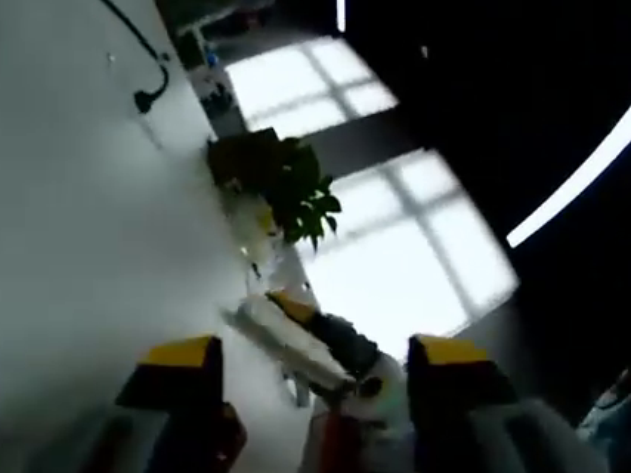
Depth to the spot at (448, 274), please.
8.6 ft

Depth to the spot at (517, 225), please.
7.0 ft

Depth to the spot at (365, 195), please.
9.6 ft

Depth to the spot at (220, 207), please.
2.8 ft

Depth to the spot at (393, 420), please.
0.8 ft

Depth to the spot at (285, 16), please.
13.5 ft

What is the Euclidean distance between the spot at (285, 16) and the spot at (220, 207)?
15.7 ft

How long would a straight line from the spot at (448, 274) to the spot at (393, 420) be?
8.7 ft

